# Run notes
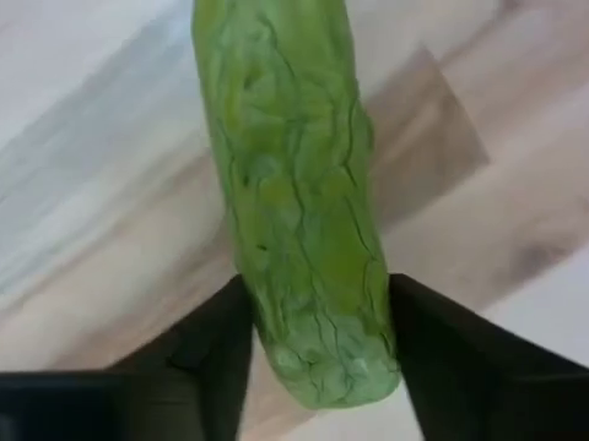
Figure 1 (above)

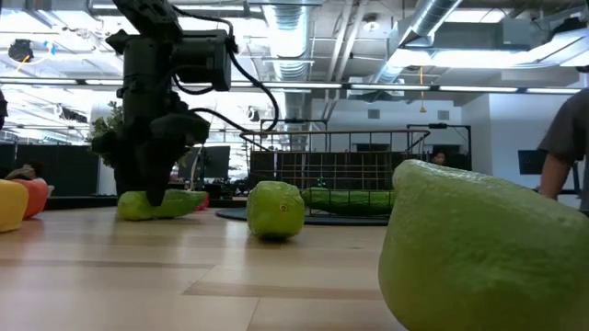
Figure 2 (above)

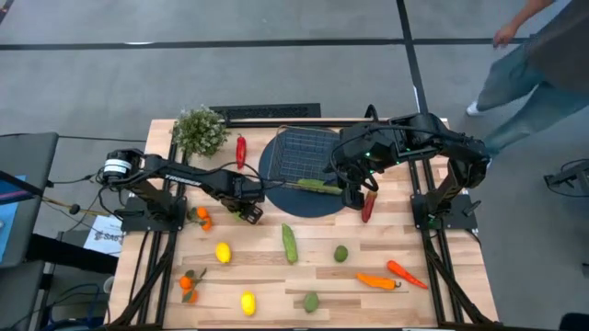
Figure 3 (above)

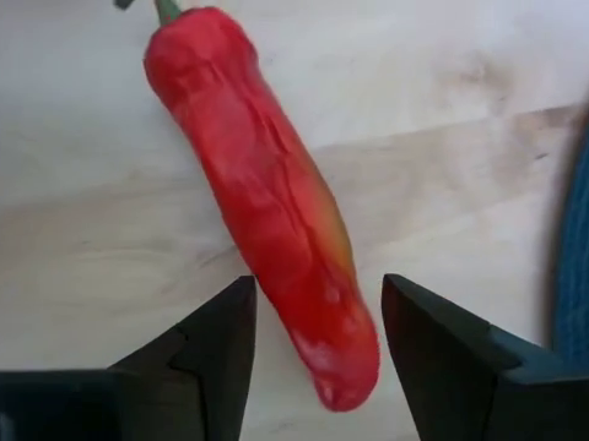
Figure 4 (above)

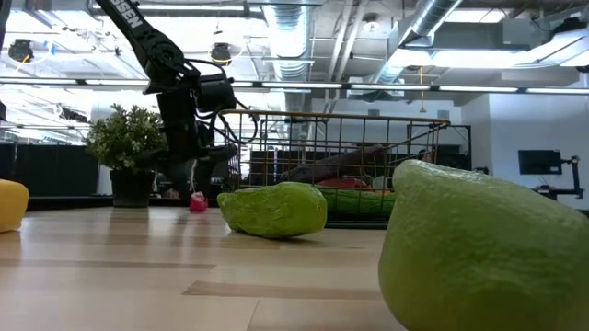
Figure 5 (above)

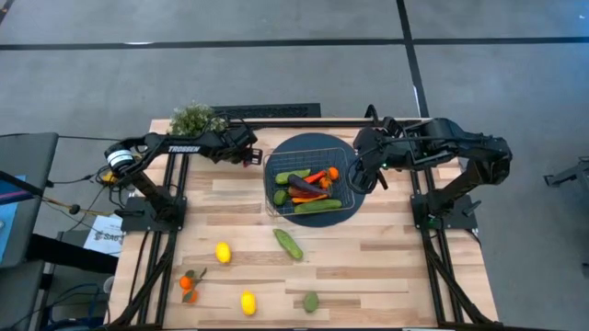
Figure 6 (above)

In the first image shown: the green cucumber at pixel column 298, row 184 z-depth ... 87 millimeters
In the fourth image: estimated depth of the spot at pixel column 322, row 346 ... 103 millimeters
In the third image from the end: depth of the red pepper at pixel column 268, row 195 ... 101 millimeters
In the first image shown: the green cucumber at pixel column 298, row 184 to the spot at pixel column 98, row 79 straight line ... 65 millimeters
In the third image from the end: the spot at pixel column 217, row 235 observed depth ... 135 millimeters
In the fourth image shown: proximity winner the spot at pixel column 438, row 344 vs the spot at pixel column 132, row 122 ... the spot at pixel column 438, row 344
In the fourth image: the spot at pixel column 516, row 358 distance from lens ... 62 millimeters
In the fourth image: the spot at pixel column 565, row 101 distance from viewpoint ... 152 millimeters
